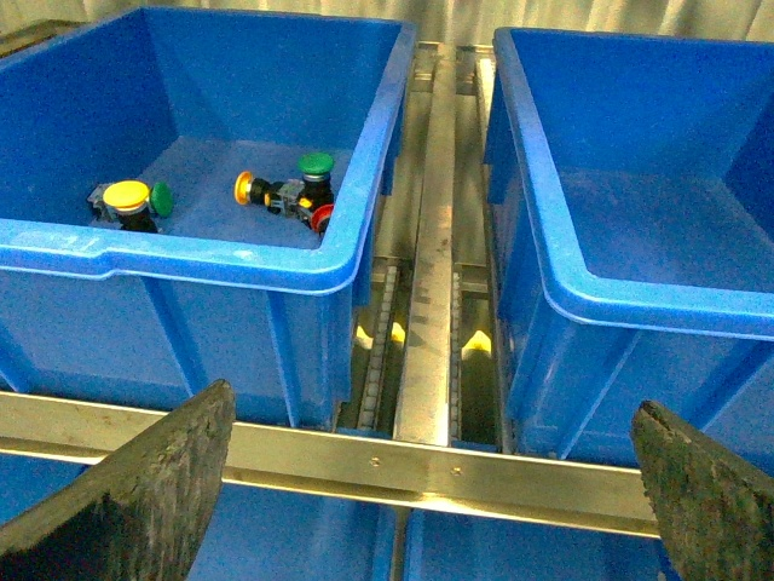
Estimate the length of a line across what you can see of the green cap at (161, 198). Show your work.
Actual size: about 4.0 cm
Opposite edges: (161, 182), (161, 217)
Apparent size = 217 - 182 = 35 px
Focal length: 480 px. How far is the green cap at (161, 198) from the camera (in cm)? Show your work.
Depth = focal length * actual size / apparent size = 480 * 4.0 / 35 = 54.9 cm
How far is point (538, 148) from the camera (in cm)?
32.8
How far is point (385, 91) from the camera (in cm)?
41.0
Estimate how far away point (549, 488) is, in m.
0.324
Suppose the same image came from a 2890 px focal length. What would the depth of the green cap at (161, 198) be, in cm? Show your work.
Depth = focal length * actual size / apparent size = 2890 * 4.0 / 35 = 330.3 cm
